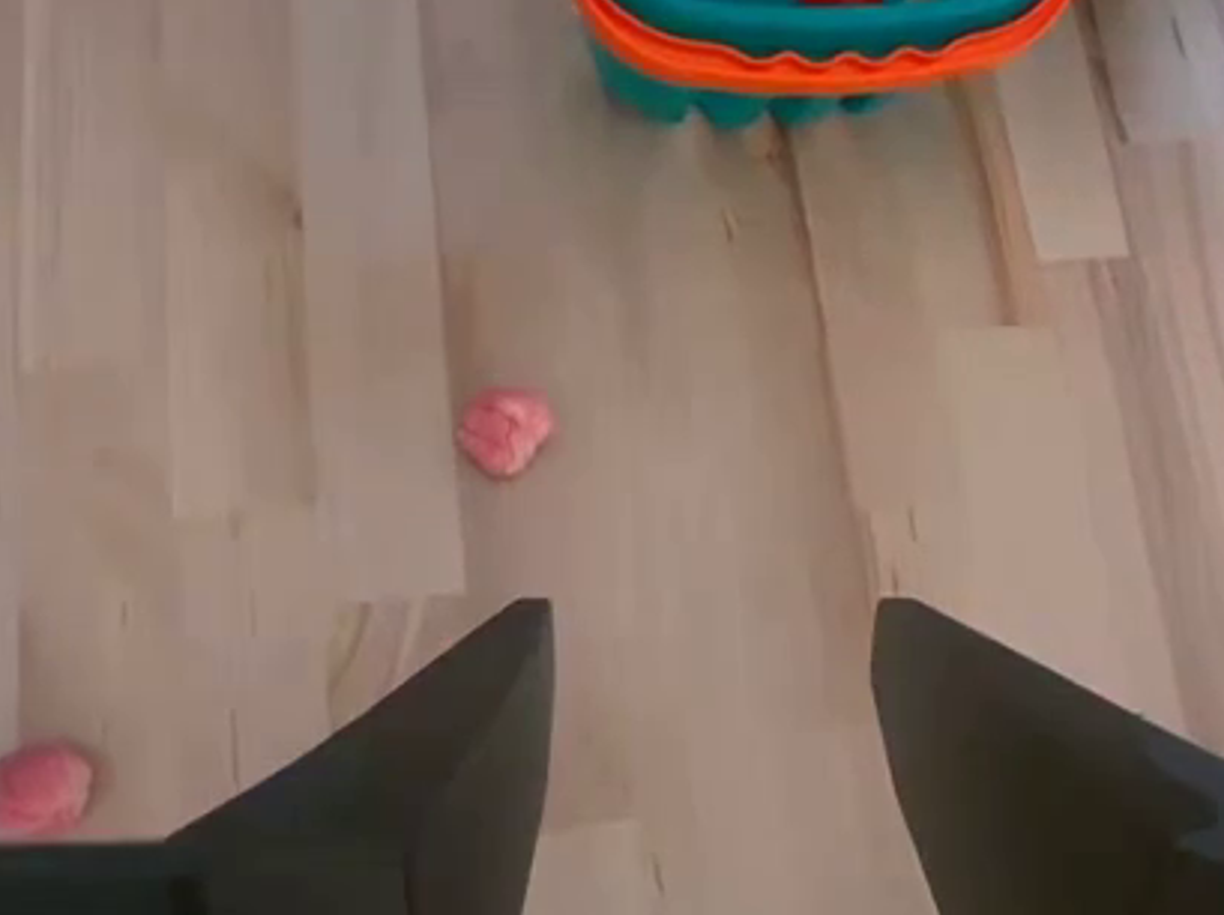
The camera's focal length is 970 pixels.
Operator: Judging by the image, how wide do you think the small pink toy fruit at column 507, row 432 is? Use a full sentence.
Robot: The breadth of the small pink toy fruit at column 507, row 432 is about 1.1 in.
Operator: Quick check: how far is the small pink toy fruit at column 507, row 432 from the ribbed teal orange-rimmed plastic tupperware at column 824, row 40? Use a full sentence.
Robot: The small pink toy fruit at column 507, row 432 and the ribbed teal orange-rimmed plastic tupperware at column 824, row 40 sit about 6.2 in from each other.
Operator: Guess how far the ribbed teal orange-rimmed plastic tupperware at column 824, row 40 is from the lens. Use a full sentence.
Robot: In this image, the depth of the ribbed teal orange-rimmed plastic tupperware at column 824, row 40 is roughly 11.5 in.
